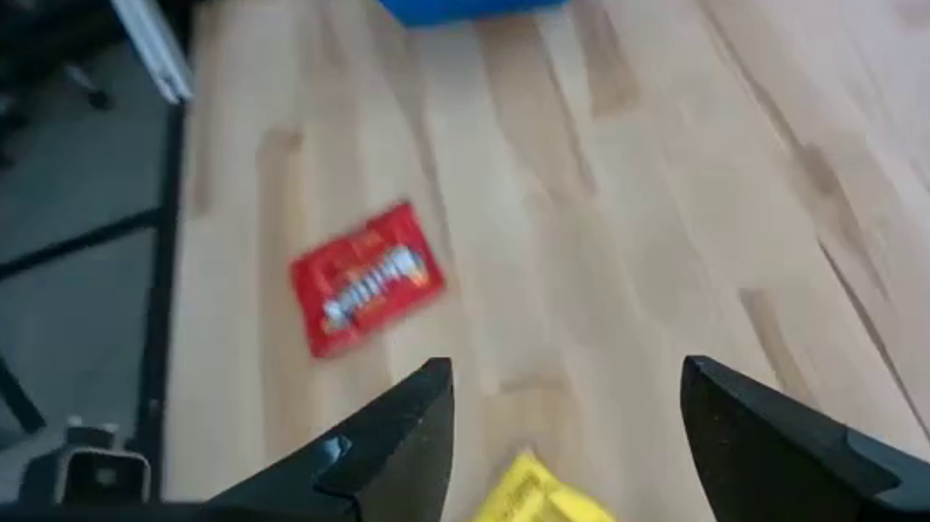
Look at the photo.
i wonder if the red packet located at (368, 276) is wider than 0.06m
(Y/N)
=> Y
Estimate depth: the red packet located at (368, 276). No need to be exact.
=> 0.31m
